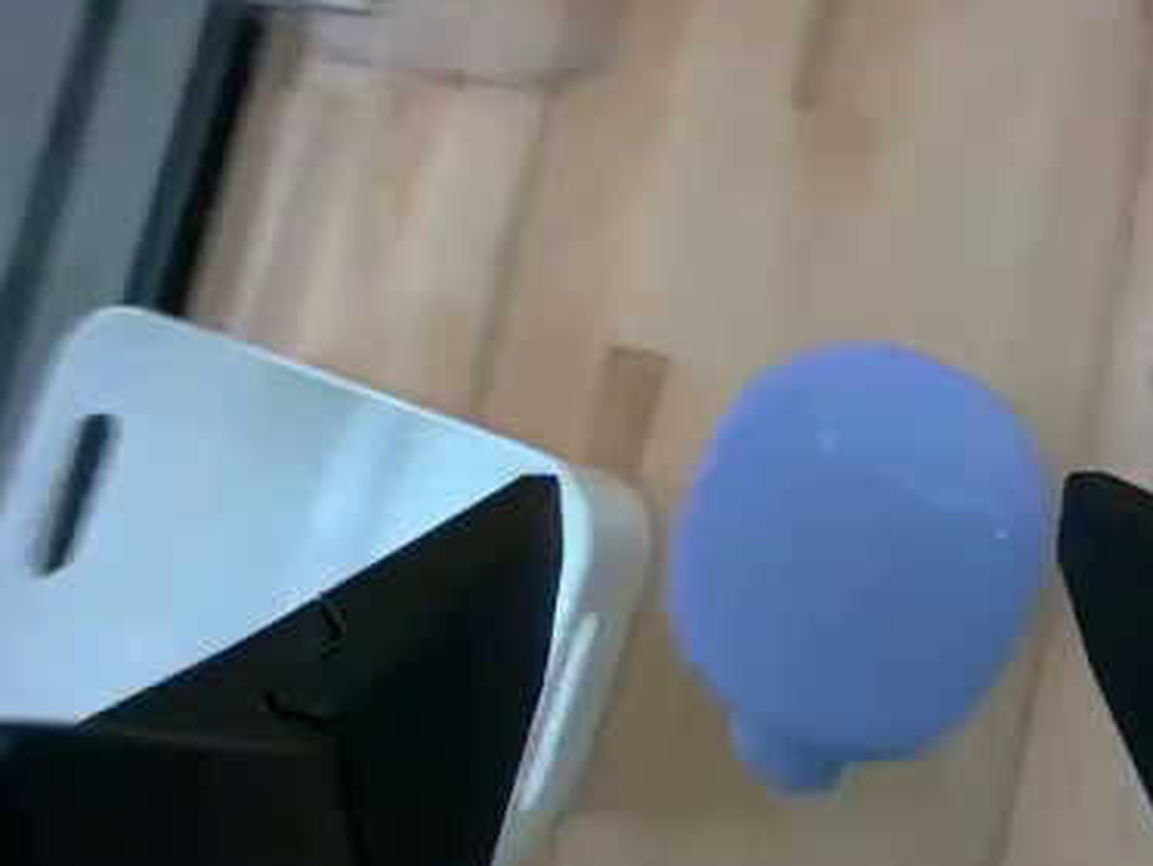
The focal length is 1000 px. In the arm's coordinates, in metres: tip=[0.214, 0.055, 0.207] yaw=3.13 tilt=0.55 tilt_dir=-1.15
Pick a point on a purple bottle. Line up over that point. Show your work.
Purple bottle: at (857, 548)
Going straight down, the gripper lands at: (851, 506)
Error right in the image ≈ 0.001 m
Error up in the image ≈ -0.005 m
Image right, in the arm's axes = (cos(yaw), sin(yaw)) = (cos(3.13), sin(3.13)) = (-1.000, 0.012)
Image up, in the arm's axes = (-sin(yaw), cos(yaw)) = (-0.012, -1.000)
Move = error right × image right + error up × image up = 0.001 × (-1.000, 0.012) + (-0.005) × (-0.012, -1.000) = (-0.001, 0.005) m
Goal = tip + move = (0.214, 0.055) + (-0.001, 0.005) = (0.213, 0.060) m
Length of the move = √((-0.001)² + 0.005²) = 0.005 m
Lined up to begin with (within 0.02 m)? 0.005 < 0.02, so yes
